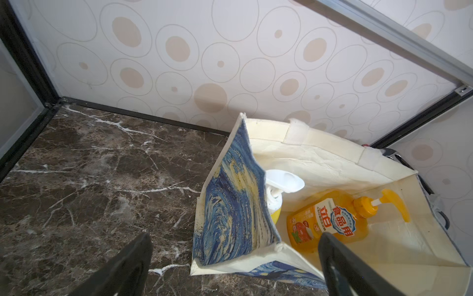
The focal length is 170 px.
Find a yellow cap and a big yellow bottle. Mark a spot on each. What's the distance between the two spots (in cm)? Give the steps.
Yellow cap: pixel (367, 210), depth: about 31.3 cm
Big yellow bottle: pixel (339, 213), depth: about 34.2 cm
Offset in the image plane: about 3.9 cm
Depth offset = 34.2 - 31.3 = 2.9 cm
Straight-line distance = sqrt(offset in the image plane^2 + depth offset^2) = sqrt(3.9^2 + 2.9^2) = 4.9 cm
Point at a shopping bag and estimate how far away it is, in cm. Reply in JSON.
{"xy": [411, 252], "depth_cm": 28.3}
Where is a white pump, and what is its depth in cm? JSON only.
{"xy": [283, 181], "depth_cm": 19.2}
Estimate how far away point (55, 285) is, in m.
0.28
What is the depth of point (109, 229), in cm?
33.9
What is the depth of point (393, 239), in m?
0.31
